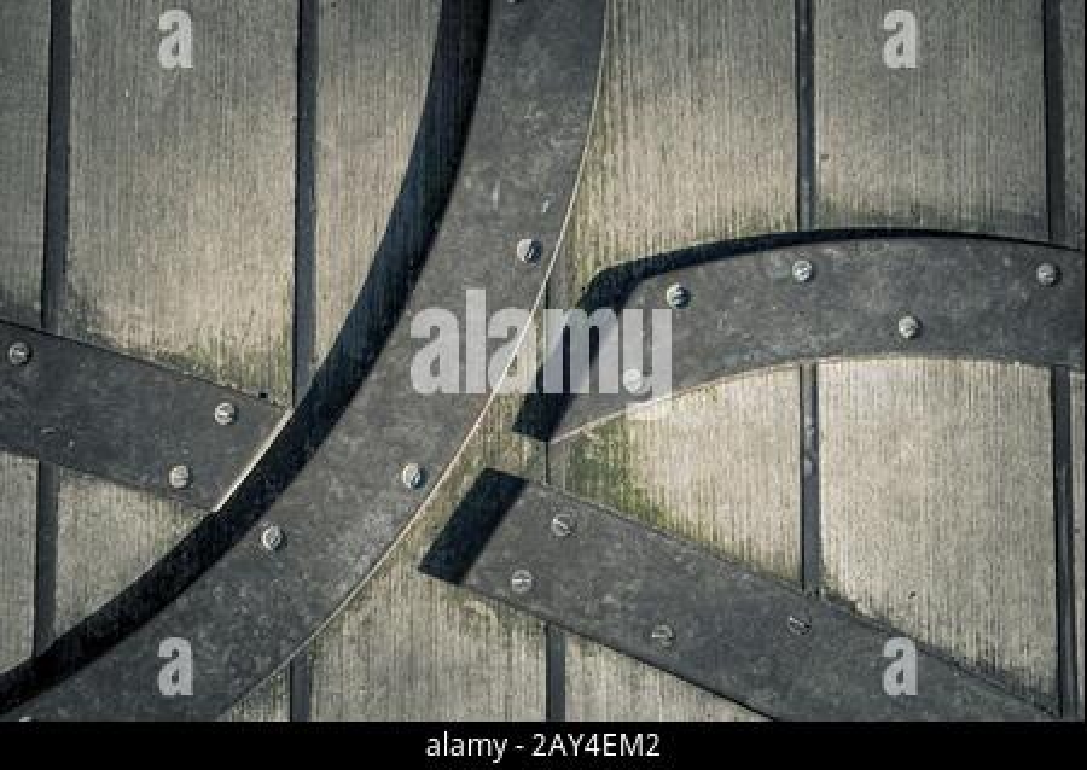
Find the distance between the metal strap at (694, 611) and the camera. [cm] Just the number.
115.4

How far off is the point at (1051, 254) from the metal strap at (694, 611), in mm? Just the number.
290

